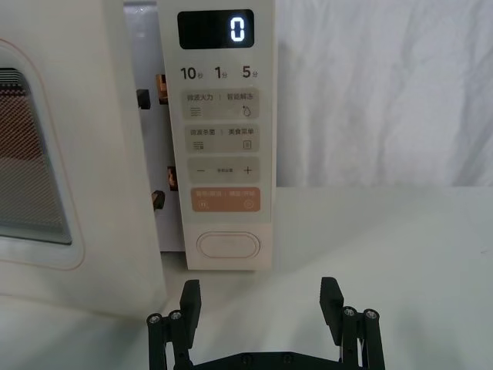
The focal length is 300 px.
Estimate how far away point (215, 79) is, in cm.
22.1
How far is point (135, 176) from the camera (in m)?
0.17
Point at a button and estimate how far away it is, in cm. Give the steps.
Location: (214, 244)
Opposite edges: (196, 244), (259, 244)
Size in the image = 259 - 196 = 63 px
True size ≈ 5.7 cm
Depth = focal length * true size / size in the image = 300 * 5.7 / 63 = 27.1 cm
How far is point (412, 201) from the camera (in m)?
0.45
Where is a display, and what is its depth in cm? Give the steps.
Location: (204, 28)
Opposite edges: (179, 30), (254, 28)
Size in the image = sqrt((254 - 179)^2 + (30 - 28)^2) = 75 px
True size ≈ 5.2 cm
Depth = focal length * true size / size in the image = 300 * 5.2 / 75 = 20.8 cm
